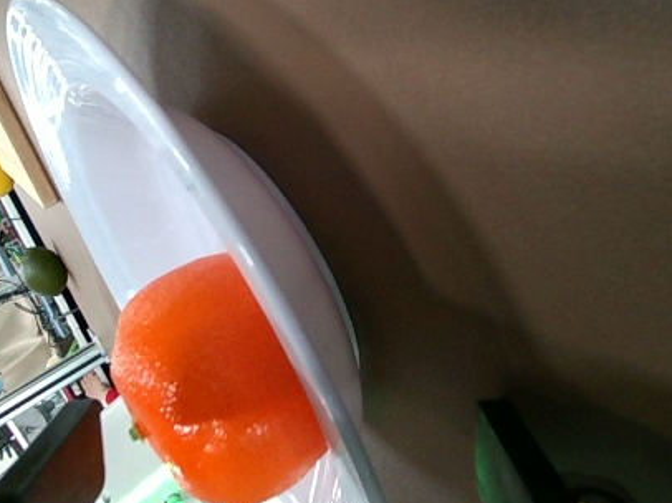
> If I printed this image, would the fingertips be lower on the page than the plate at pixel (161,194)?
yes
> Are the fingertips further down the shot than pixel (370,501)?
no
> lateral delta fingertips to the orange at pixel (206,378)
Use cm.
2.3 cm left
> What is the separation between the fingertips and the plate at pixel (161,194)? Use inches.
4.5 in
